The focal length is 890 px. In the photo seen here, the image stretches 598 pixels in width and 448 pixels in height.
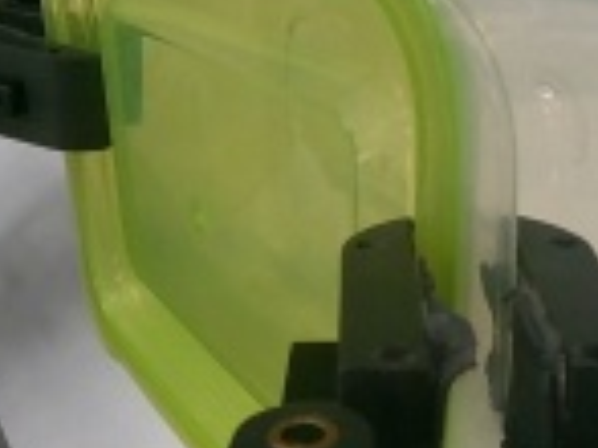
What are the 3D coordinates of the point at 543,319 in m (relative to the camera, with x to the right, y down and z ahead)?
(0.023, 0.009, 0.081)

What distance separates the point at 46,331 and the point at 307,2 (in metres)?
0.202

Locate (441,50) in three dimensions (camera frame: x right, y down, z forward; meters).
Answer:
(0.015, -0.018, 0.092)

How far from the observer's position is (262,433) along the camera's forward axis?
7.1cm

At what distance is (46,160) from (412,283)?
0.327 m

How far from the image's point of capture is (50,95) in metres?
0.210

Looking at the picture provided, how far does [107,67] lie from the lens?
0.218 m

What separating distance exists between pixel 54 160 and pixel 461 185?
0.320 meters

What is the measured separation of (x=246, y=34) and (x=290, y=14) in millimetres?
16

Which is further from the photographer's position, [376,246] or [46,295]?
[46,295]

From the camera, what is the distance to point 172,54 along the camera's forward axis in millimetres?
198

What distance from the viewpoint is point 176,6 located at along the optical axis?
0.189 metres

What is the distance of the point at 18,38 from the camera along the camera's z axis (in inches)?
8.53

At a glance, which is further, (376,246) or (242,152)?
(242,152)

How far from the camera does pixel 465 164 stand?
0.092 m

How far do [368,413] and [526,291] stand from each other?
0.89 inches

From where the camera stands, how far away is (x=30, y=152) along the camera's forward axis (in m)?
0.409

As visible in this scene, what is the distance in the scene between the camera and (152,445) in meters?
0.249

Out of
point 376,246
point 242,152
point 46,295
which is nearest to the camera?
point 376,246

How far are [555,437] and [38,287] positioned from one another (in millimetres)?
290

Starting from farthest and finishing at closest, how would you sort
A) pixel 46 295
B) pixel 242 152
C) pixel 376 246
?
pixel 46 295
pixel 242 152
pixel 376 246

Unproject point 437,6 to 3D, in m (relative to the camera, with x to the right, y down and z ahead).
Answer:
(0.015, -0.023, 0.092)
